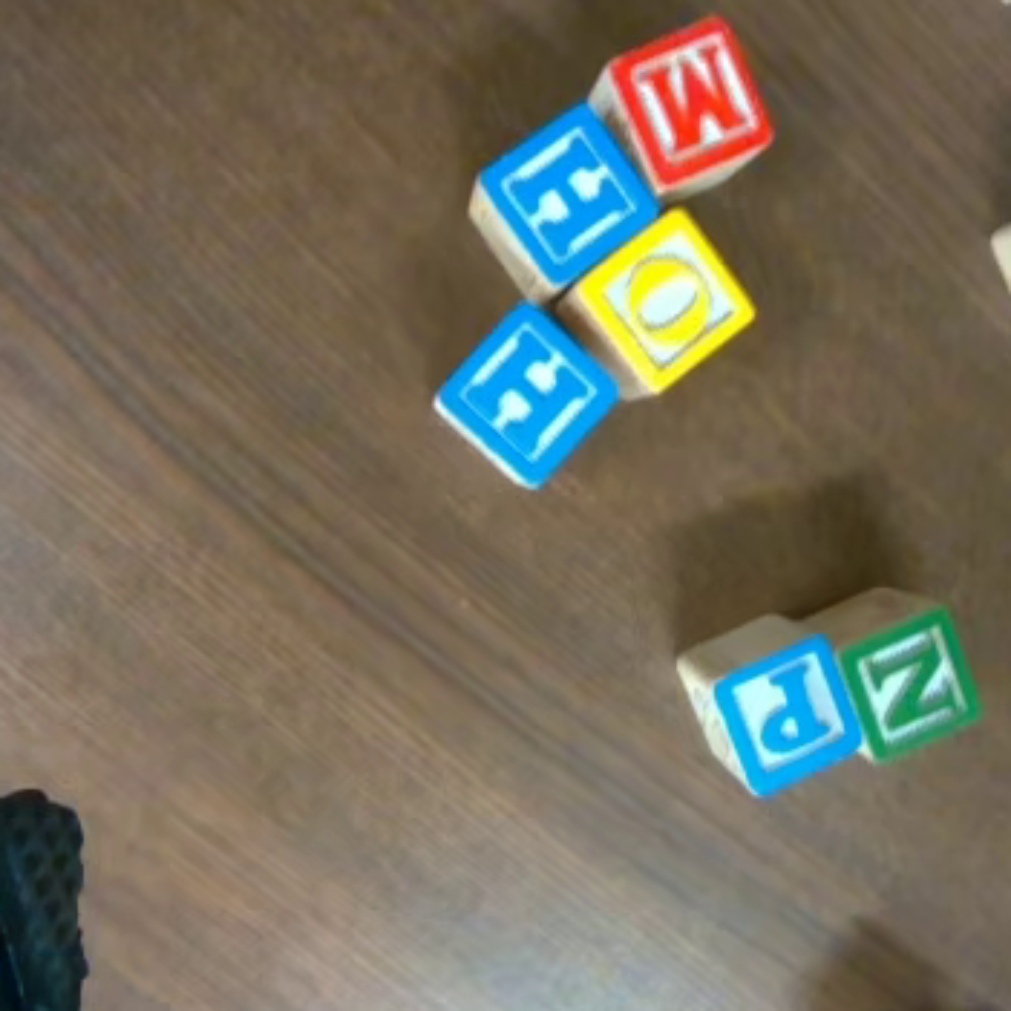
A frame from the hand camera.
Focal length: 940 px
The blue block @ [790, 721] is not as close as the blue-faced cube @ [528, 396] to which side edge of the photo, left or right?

left

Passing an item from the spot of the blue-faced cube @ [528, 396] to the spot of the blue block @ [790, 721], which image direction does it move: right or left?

right

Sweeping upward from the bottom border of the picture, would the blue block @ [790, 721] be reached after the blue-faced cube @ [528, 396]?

no

